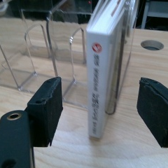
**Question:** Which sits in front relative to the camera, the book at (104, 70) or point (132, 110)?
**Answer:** the book at (104, 70)

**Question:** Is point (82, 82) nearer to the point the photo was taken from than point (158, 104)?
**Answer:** no

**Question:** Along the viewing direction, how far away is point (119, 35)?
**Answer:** roughly 13.0 centimeters

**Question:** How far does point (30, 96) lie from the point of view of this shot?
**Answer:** roughly 24.7 centimeters

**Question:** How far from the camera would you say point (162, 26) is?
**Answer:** roughly 168.6 centimeters

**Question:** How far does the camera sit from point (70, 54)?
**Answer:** roughly 22.2 centimeters

